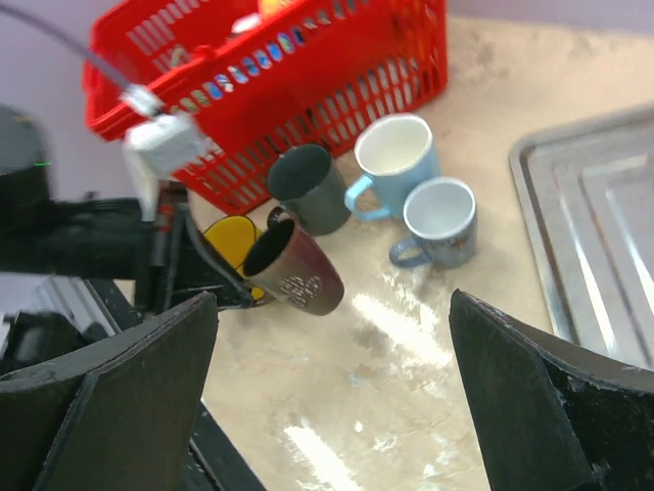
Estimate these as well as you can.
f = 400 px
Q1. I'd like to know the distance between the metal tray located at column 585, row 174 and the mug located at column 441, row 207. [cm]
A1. 17 centimeters.

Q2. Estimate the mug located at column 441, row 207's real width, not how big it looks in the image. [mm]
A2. 65 millimeters.

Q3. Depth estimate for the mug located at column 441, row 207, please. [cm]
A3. 42 centimeters.

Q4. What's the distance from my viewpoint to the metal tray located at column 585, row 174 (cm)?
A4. 44 centimeters.

